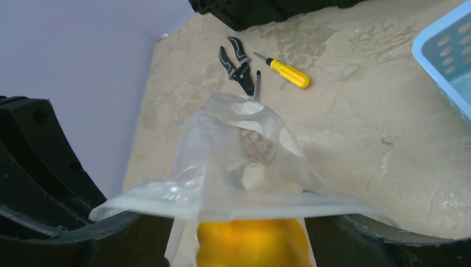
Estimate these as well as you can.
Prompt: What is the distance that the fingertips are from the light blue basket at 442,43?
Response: 8.2 inches away.

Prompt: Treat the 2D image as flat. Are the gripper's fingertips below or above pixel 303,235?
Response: In the 2D image, the gripper's fingertips are above pixel 303,235.

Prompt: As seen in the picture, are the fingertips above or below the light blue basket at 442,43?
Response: The fingertips appear below the light blue basket at 442,43 in the picture.

